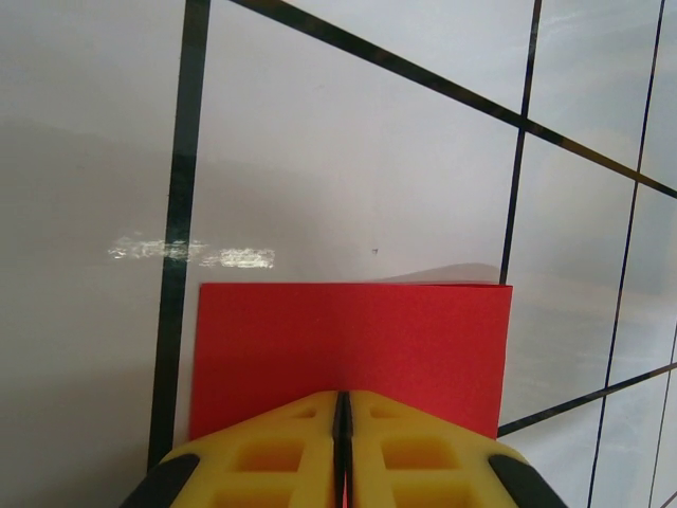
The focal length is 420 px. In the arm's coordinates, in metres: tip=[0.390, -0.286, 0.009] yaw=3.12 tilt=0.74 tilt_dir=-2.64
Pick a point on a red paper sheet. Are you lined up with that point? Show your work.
Red paper sheet: at (424, 346)
Spot straight below the gripper: (337, 405)
Offset right in the image ≈ 0.027 m
Offset up in the image ≈ 0.009 m
Image right, in the arm's axes = (cos(yaw), sin(yaw)) = (cos(3.12), sin(3.12)) = (-1.000, 0.022)
Image up, in the arm's axes = (-sin(yaw), cos(yaw)) = (-0.022, -1.000)
Move = offset right · image right + offset up · image up = 0.027 · (-1.000, 0.022) + 0.009 · (-0.022, -1.000) = (-0.027, -0.008) m
Target = tip + move = (0.390, -0.286) + (-0.027, -0.008) = (0.363, -0.294) m
Length of the move = √((-0.027)² + (-0.008)²) = 0.028 m
Lined up (within 0.02 m)? 0.028 ≥ 0.02, so no
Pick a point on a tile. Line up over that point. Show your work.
Tile: at (572, 216)
Spot straight below the gripper: (337, 405)
Offset right in the image ≈ 0.108 m
Offset up in the image ≈ 0.041 m
Image right, in the arm's axes = (cos(yaw), sin(yaw)) = (cos(3.12), sin(3.12)) = (-1.000, 0.022)
Image up, in the arm's axes = (-sin(yaw), cos(yaw)) = (-0.022, -1.000)
Move = offset right · image right + offset up · image up = 0.108 · (-1.000, 0.022) + 0.041 · (-0.022, -1.000) = (-0.109, -0.039) m
Target = tip + move = (0.390, -0.286) + (-0.109, -0.039) = (0.281, -0.325) m
Length of the move = √((-0.109)² + (-0.039)²) = 0.116 m
Already lined up (within 0.02 m)? 0.116 ≥ 0.02, so no
